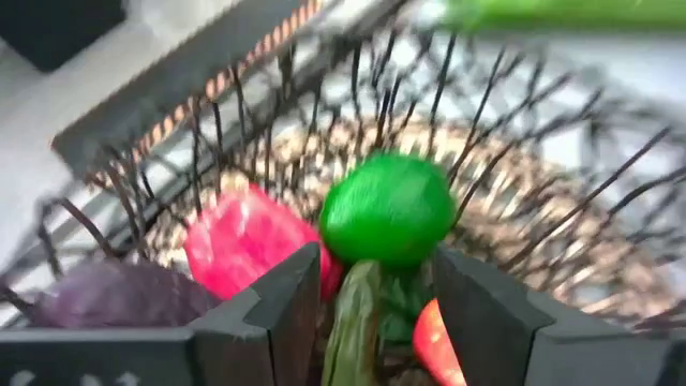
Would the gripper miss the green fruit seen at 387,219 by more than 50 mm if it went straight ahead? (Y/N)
N
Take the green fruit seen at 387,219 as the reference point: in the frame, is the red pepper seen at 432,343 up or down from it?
down
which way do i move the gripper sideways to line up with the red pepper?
right
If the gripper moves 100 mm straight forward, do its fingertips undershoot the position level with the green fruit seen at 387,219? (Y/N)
N
